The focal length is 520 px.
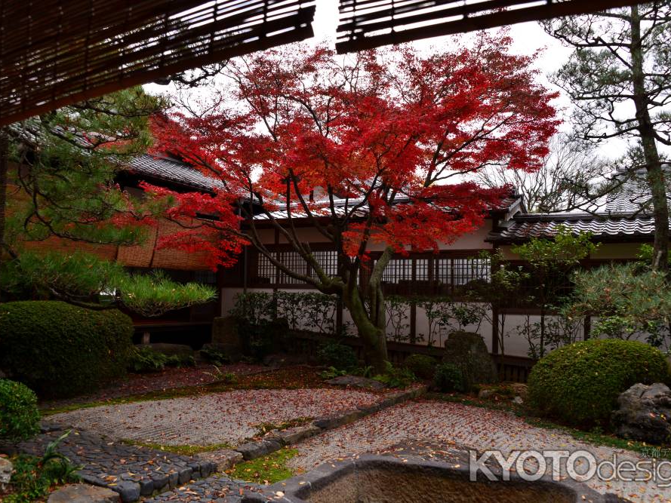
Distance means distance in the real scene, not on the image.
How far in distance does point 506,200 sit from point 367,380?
495 cm

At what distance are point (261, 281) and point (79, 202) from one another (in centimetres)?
878

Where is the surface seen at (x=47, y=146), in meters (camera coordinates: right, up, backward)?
(-3.01, 1.10, -5.47)

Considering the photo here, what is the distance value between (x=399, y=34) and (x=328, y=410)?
6.70 meters

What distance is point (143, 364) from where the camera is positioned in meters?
10.8

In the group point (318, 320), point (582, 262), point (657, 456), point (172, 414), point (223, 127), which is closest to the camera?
point (657, 456)

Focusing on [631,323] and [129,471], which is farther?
[631,323]

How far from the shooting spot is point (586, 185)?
8.61 m

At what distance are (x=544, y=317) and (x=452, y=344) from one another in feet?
6.24

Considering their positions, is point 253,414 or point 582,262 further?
point 582,262

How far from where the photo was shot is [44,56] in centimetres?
205

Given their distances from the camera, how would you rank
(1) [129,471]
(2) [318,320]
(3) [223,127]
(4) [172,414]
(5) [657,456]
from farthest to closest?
(2) [318,320], (3) [223,127], (4) [172,414], (5) [657,456], (1) [129,471]

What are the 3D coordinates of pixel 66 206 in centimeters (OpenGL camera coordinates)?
(-289, 49, -561)

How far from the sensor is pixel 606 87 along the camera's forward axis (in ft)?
26.3

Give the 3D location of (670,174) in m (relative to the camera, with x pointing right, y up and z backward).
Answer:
(5.01, 1.15, -7.78)

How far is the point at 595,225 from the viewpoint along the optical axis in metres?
10.9

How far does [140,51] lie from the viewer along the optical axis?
73.2 inches

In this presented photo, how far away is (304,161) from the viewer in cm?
801

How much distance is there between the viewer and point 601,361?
7.36 metres

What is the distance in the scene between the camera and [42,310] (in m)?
8.16

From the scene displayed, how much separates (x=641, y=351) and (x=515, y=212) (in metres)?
5.62

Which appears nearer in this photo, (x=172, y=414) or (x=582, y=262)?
(x=172, y=414)

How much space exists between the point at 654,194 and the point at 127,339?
9102 mm
